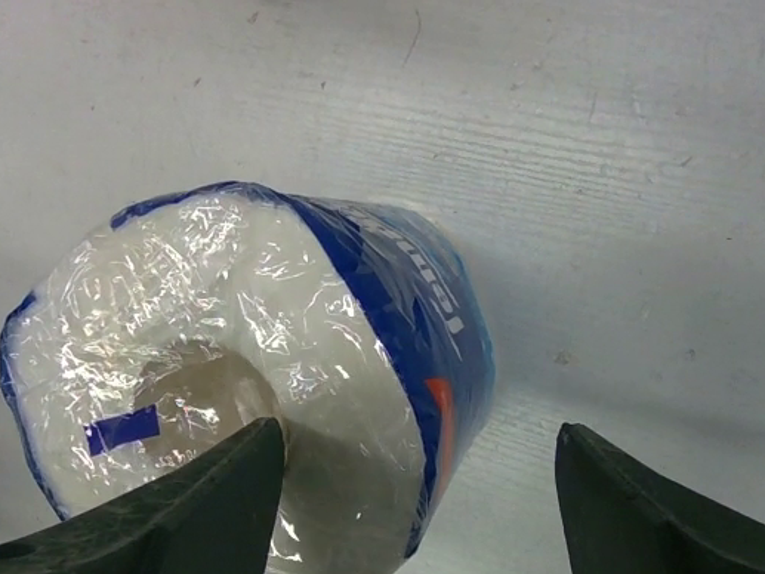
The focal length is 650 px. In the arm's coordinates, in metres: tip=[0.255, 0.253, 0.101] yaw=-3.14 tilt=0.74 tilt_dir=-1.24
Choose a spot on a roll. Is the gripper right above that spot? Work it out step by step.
Roll: at (250, 302)
Where the gripper would land: (418, 432)
Offset right in the image: about -0.033 m
Offset up in the image: about 0.031 m
Image right, in the arm's axes = (cos(yaw), sin(yaw)) = (cos(-3.14), sin(-3.14)) = (-1.000, -0.002)
Image up, in the arm's axes = (-sin(yaw), cos(yaw)) = (0.002, -1.000)
Move = offset right * image right + offset up * image up = -0.033 * (-1.000, -0.002) + 0.031 * (0.002, -1.000) = (0.033, -0.031) m
Goal = tip + move = (0.255, 0.253) + (0.033, -0.031) = (0.288, 0.222) m
Distance to move = sqrt(0.033^2 + (-0.031)^2) = 0.045 m
Lined up (within 0.02 m)? 0.045 >= 0.02, so no
